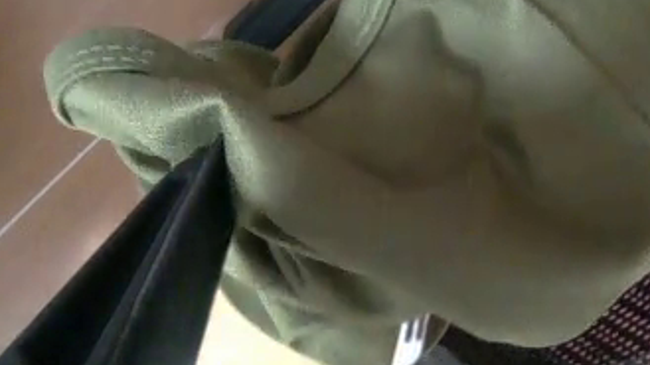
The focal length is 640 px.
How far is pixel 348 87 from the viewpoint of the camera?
0.450ft

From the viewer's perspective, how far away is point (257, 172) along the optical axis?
0.406 ft

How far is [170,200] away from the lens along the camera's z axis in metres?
0.13

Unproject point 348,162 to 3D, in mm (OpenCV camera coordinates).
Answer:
(5, -4, 132)

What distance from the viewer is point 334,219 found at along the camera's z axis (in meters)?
0.12

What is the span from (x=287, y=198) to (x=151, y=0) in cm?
41.8

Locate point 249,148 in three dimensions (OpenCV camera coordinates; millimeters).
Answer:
(-13, -6, 125)

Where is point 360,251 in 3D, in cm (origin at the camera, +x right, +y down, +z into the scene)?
(0.7, 1.4, 12.5)

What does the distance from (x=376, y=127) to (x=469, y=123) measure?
2.0 cm

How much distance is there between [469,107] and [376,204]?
0.096 feet

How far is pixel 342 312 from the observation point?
0.442 feet

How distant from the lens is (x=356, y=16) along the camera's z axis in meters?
0.14

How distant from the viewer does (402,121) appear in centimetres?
13.4

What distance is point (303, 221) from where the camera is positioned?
0.404 ft

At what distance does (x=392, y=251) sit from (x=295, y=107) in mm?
36

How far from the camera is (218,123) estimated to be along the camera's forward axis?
0.13 m
